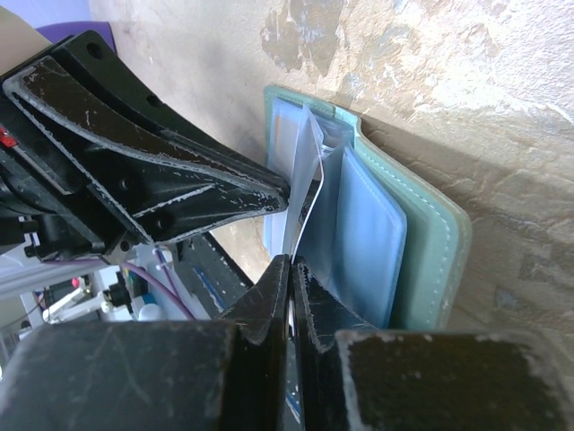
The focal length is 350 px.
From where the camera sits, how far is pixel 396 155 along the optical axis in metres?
0.136

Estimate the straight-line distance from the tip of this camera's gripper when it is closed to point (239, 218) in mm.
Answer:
48

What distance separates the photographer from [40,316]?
1.061m

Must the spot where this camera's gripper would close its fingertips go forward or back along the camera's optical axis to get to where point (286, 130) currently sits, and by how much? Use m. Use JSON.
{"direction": "forward", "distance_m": 0.027}

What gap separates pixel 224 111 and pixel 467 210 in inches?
7.20

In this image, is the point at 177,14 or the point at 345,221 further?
the point at 177,14

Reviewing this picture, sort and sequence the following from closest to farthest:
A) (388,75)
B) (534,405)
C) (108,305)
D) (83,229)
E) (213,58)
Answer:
(534,405)
(388,75)
(83,229)
(213,58)
(108,305)

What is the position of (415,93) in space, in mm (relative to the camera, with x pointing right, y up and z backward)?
(42, 44, -121)

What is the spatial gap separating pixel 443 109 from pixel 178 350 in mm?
112

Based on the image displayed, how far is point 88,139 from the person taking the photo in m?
0.146

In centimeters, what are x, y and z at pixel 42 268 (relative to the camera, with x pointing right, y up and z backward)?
(-49.9, -9.5, -69.2)

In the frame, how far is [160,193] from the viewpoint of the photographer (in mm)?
181

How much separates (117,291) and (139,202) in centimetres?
159.4

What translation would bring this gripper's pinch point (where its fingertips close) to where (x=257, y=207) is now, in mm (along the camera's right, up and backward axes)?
(-17, 24, -28)

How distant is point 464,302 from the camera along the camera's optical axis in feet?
0.422

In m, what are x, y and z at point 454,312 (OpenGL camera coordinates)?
(0.061, -0.035, -0.134)

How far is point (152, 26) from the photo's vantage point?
0.320 metres

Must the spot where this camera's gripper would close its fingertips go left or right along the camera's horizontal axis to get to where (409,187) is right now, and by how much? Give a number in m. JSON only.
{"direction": "right", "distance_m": 0.038}

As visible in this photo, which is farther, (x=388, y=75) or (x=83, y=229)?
(x=83, y=229)

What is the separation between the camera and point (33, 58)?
147 millimetres

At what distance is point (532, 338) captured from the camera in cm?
3.3

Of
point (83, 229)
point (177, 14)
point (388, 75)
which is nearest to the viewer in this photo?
point (388, 75)

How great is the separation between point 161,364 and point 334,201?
11.8cm

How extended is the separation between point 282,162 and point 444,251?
103 millimetres

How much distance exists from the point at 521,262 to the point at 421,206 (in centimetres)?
3.6

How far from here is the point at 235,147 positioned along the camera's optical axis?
0.249 meters

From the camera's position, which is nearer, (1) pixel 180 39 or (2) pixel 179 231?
(2) pixel 179 231
